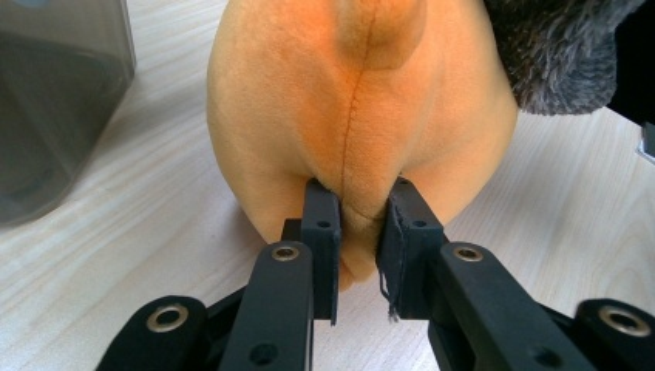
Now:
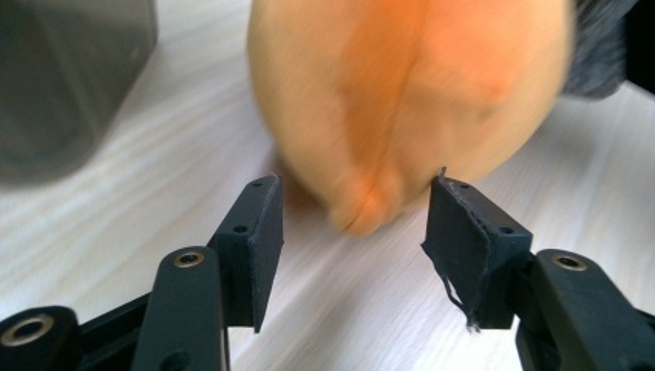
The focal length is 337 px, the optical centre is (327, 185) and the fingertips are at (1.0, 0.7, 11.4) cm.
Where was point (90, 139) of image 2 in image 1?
[65, 180]
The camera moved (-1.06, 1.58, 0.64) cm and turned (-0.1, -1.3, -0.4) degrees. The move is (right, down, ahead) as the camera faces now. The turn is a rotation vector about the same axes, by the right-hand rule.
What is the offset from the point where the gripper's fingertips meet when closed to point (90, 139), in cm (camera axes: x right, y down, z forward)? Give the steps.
Match in image 1: (65, 180)
Lens distortion: small
With the camera's turn undone = (65, 180) rotated by (0.1, 1.3, 0.4) degrees = (77, 178)
Parallax in y = 178 - 139 = 39 px
Pixels from centre = 178 - 185 = -7 px
Depth = (focal length · move down - pixels from centre · move ahead) / parallax = (337 · 1.58 - (-7) · 0.64) / 39 = (532.46 - (-4.48)) / 39 = 536.94 / 39 = 13.8 cm
Right of the camera ≈ -9.9 cm
Down from the camera ≈ -1.9 cm
Offset = (right, down, depth) - fingertips = (-9.9, -1.9, 13.8) - (1.0, 0.7, 11.4) = (-10.9, -2.6, 2.4) cm
Would the fingertips close on that exact spot? no
